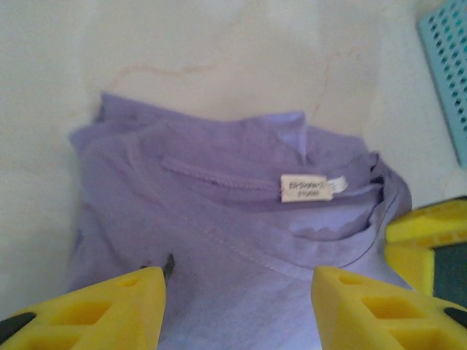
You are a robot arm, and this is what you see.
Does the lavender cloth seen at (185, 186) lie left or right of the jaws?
left
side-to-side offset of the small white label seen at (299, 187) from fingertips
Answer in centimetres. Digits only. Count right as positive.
4.1
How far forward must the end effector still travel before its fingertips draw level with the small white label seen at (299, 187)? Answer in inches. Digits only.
3.8
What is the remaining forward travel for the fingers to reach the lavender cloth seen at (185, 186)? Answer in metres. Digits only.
0.074
